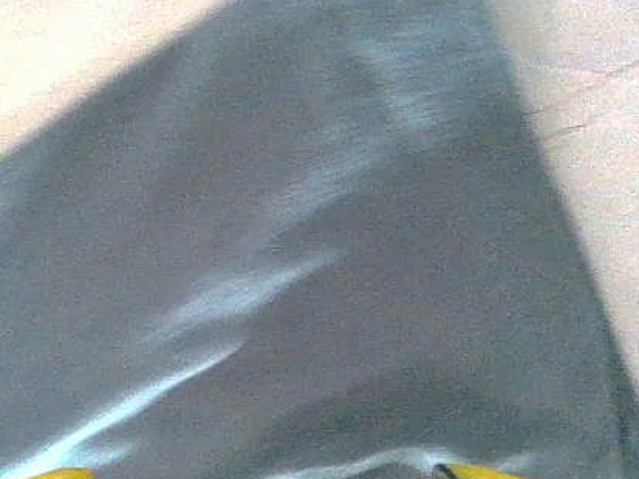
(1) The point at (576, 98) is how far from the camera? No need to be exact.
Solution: 136 mm
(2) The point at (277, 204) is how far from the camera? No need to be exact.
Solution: 157 mm
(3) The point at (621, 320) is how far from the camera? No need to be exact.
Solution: 149 mm
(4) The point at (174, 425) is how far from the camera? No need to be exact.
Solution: 186 mm
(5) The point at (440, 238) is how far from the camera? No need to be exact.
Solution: 151 mm
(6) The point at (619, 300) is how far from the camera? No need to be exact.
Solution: 148 mm
